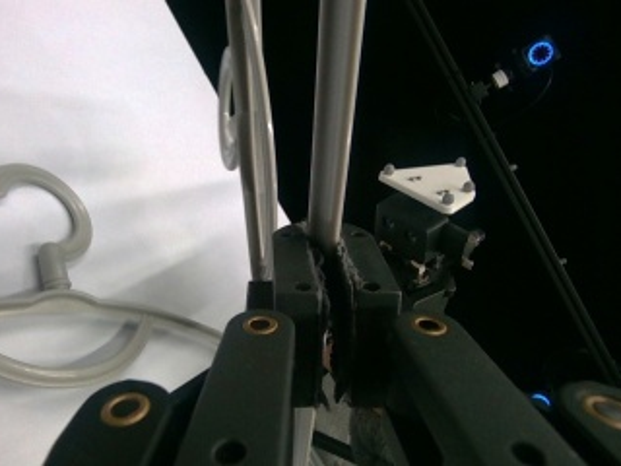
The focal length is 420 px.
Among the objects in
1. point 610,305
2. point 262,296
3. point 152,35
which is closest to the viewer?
point 262,296

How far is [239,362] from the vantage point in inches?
2.48

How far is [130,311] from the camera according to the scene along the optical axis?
0.840 ft

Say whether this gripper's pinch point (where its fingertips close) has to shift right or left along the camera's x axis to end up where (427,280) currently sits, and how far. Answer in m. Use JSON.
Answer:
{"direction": "right", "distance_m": 0.074}

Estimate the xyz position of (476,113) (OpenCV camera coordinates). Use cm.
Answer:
(45.4, -32.8, 118.8)

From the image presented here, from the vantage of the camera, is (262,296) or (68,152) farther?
(68,152)

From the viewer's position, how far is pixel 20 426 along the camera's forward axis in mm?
182

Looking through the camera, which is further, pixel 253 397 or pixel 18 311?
pixel 18 311

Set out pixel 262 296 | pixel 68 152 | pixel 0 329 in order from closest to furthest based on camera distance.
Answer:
1. pixel 262 296
2. pixel 0 329
3. pixel 68 152

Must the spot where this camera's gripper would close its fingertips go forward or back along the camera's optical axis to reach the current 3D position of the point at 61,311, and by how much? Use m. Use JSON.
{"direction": "forward", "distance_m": 0.104}

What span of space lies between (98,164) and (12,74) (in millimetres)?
77

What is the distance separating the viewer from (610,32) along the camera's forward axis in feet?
3.62

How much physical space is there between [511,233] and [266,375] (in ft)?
4.37

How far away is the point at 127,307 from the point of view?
0.839 ft

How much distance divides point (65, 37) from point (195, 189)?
16.2cm

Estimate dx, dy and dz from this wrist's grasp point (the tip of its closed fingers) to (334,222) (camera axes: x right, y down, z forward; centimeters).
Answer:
(0.4, -1.0, -1.2)

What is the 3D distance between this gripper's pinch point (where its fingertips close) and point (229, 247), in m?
0.30

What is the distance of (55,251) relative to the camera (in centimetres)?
22.5

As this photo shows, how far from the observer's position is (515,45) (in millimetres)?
1161

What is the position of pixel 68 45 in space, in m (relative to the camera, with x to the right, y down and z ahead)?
(-0.196, -0.152, 0.327)

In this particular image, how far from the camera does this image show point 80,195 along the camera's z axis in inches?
10.70

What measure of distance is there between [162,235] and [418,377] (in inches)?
11.67

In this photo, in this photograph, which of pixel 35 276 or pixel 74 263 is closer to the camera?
pixel 35 276

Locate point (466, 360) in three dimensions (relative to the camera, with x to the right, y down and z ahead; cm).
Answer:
(2.4, 1.9, 6.5)

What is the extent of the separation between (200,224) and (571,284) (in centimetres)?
122.1

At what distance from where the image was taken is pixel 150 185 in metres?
0.34

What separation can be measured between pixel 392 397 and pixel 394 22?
129.5 cm
